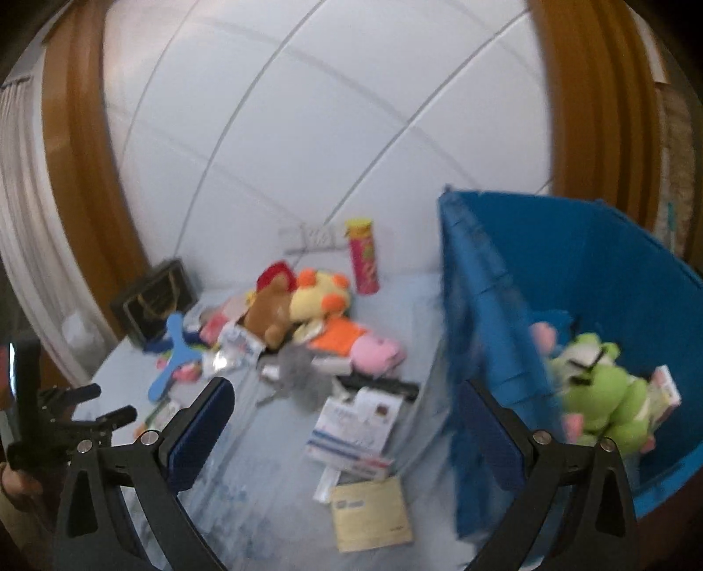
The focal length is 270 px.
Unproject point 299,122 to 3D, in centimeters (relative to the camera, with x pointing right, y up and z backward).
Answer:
(-12.5, 48.0, -61.4)

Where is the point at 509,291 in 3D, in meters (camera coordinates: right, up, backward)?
(0.129, 0.007, -0.187)

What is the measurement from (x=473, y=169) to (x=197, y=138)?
2.725ft

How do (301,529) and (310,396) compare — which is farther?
(310,396)

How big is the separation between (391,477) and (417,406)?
0.136m

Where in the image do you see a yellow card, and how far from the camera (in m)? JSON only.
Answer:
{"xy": [374, 514], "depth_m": 0.281}

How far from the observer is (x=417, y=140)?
61.3cm

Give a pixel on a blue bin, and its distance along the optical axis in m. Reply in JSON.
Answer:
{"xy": [501, 333], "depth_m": 0.167}

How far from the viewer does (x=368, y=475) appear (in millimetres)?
325

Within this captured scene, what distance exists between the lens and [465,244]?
0.284 metres

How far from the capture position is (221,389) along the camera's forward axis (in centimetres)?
9.6

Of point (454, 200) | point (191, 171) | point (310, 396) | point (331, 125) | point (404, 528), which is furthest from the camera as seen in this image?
point (191, 171)

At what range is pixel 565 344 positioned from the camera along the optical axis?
0.460 meters

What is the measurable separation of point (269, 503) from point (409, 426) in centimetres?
26.1

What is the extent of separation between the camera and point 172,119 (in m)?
0.595

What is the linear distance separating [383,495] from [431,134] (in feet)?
2.585

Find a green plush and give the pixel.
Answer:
(602, 395)

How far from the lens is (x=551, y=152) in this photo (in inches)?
21.35

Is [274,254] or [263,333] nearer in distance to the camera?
[263,333]

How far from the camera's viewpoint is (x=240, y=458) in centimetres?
39.1

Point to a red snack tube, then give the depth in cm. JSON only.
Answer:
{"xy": [364, 259], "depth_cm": 69.3}
